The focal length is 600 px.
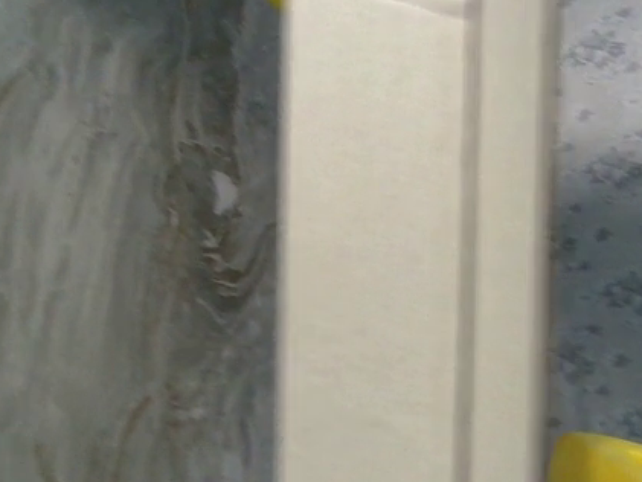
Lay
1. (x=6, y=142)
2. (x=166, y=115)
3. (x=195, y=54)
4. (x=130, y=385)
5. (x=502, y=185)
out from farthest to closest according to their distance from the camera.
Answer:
1. (x=195, y=54)
2. (x=166, y=115)
3. (x=130, y=385)
4. (x=6, y=142)
5. (x=502, y=185)

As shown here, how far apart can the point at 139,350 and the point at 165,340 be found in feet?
0.05

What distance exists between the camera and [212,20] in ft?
0.99

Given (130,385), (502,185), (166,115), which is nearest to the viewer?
(502,185)

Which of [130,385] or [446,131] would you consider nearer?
[446,131]

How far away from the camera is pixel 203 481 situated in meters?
0.26

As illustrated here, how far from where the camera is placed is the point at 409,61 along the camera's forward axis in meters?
0.09

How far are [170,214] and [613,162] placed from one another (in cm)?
47.0

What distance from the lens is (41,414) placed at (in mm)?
200

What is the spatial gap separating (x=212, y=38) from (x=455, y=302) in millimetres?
254

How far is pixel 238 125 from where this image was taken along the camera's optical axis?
30.8 centimetres

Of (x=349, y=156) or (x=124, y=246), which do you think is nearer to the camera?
(x=349, y=156)

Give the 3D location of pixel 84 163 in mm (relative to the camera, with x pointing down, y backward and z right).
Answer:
(-31, -228, -94)

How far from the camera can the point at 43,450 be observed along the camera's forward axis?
198mm

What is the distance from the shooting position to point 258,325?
11.72 inches

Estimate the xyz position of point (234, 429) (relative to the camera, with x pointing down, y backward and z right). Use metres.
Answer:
(0.088, -0.274, -0.041)

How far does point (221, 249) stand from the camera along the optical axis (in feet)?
0.93

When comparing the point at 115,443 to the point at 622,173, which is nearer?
the point at 115,443

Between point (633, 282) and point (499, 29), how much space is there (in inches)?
21.70

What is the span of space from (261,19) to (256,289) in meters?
0.15

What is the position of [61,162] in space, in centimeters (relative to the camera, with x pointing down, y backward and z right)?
(-3.0, -22.0, -10.0)

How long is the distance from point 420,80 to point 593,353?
564 mm

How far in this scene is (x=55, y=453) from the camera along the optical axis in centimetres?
20.1
